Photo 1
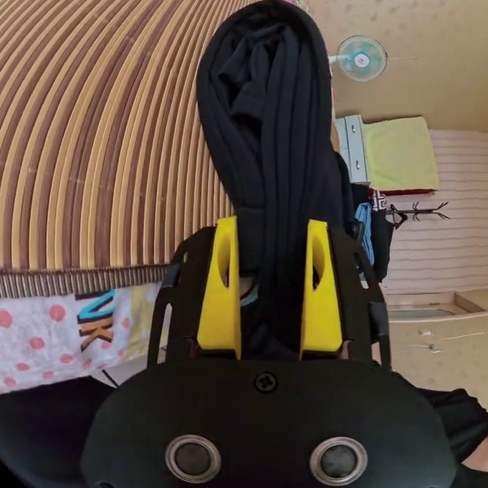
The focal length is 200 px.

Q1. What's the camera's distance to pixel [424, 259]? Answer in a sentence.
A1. Pixel [424, 259] sits about 1.91 meters away.

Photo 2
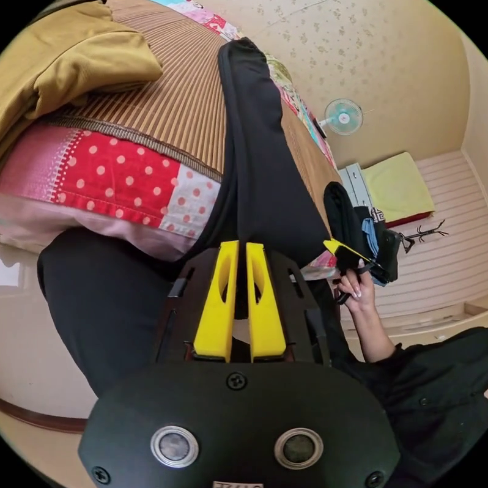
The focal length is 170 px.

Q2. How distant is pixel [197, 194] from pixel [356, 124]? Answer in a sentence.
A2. It comes to 1.88 meters.

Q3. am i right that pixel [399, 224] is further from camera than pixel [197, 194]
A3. Yep

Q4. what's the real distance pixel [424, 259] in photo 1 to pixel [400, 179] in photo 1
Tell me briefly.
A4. About 1.09 meters apart.

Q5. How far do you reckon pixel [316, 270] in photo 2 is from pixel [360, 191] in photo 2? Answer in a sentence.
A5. My estimate is 2.16 meters.

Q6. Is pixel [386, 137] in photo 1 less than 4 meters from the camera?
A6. Yep

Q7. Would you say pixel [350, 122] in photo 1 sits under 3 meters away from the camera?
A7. Yep

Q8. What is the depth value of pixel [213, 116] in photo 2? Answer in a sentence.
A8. It's 0.27 meters away.

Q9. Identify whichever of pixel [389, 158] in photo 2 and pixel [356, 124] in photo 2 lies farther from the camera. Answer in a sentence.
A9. Pixel [389, 158] in photo 2 sits farther back.

